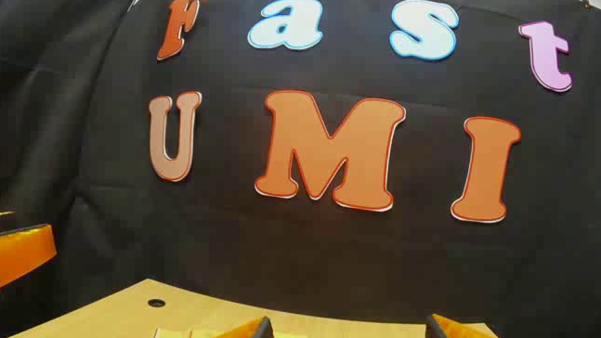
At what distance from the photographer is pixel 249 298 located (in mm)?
781

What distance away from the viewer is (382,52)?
2.377 feet

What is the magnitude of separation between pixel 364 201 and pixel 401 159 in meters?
0.148

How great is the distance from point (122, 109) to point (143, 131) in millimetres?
128

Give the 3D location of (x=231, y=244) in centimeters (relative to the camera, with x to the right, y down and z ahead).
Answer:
(-19.6, 23.3, 79.0)

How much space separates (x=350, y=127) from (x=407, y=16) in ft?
1.414

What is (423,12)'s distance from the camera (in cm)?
71.3

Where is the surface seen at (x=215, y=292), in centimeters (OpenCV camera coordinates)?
(-26.6, 40.9, 80.1)

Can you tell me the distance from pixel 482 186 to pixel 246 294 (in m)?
0.734

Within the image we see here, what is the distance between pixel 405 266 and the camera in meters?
0.698

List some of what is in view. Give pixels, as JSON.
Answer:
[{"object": "table", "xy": [111, 336]}]

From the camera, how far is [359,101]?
0.719m

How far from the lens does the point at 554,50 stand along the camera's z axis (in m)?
0.620

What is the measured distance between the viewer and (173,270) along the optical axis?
0.829 metres

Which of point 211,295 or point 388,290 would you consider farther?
point 211,295

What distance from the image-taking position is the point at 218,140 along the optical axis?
2.582 ft

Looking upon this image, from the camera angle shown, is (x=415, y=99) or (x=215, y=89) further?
(x=215, y=89)

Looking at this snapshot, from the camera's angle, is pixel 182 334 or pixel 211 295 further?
pixel 211 295
